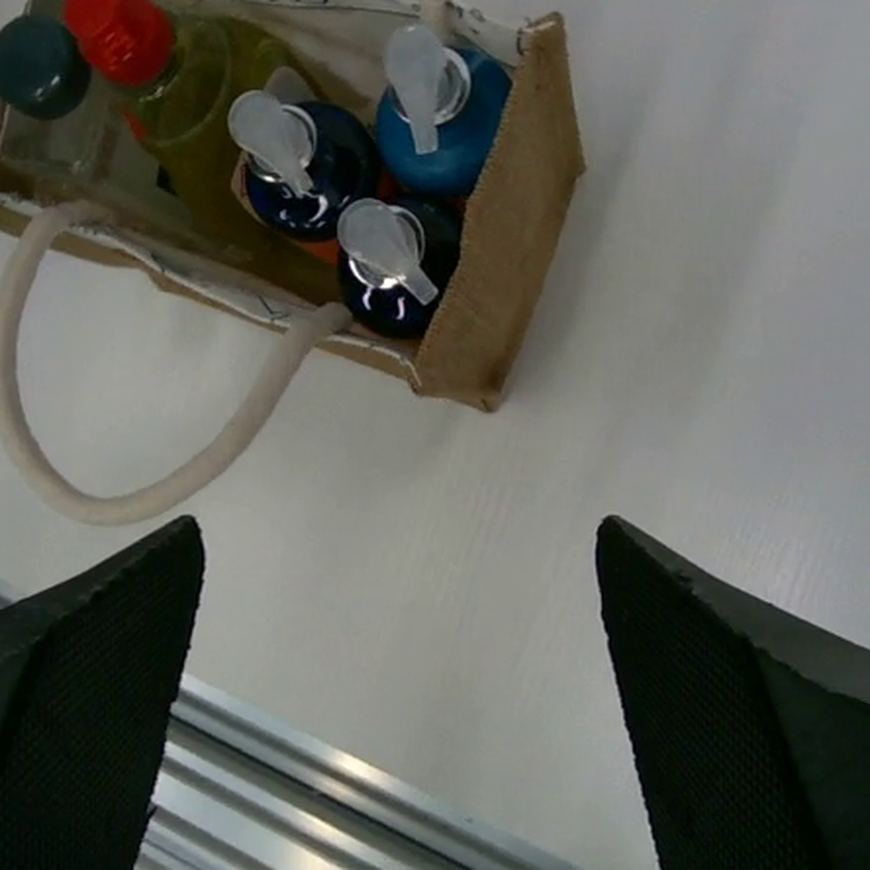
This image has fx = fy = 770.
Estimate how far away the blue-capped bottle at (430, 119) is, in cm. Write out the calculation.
True span ≈ 5.2 cm
Edge pixels: (408, 189), (454, 50)
Span in the image = √((454 - 408)² + (189 - 50)²) = 146 px
Distance = focal length × true span / span in the image = 770 × 5.2 / 146 = 27.4 cm
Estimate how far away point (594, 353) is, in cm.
40.2
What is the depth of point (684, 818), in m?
0.103
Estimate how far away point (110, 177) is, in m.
0.307
